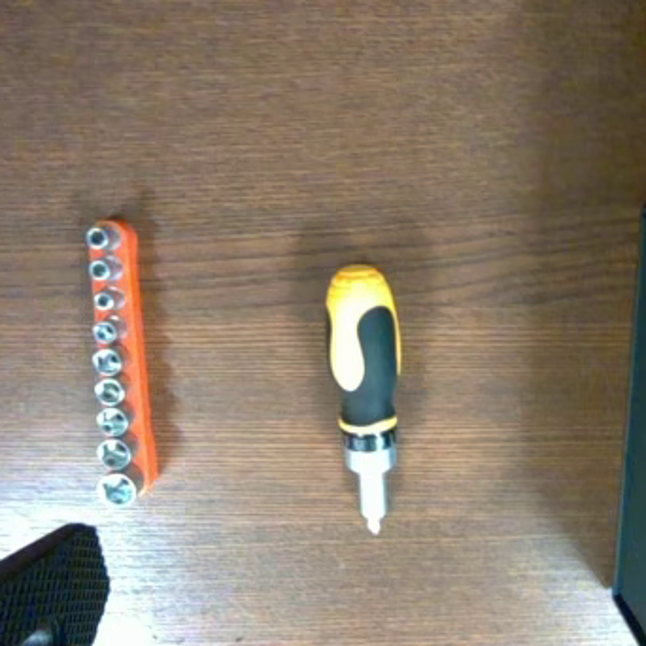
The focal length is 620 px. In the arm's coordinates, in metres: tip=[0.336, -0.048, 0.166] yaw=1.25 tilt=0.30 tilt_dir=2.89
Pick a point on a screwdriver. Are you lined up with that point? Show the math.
Screwdriver: at (365, 329)
Going straight down, the gripper lands at: (406, 352)
Gap right in the picture: about -0.016 m
Gap up in the picture: about 0.015 m
Picture right, in the arm's axes = (cos(yaw), sin(yaw)) = (cos(1.25), sin(1.25)) = (0.315, 0.949)
Picture up, in the arm's axes = (-sin(yaw), cos(yaw)) = (-0.949, 0.315)
Move = gap right * picture right + gap up * picture up = -0.016 * (0.315, 0.949) + 0.015 * (-0.949, 0.315) = (-0.019, -0.010) m
Target = tip + move = (0.336, -0.048) + (-0.019, -0.010) = (0.317, -0.058) m
Distance to move = sqrt((-0.019)^2 + (-0.010)^2) = 0.021 m
Lined up (within 0.02 m)? 0.021 >= 0.02, so no
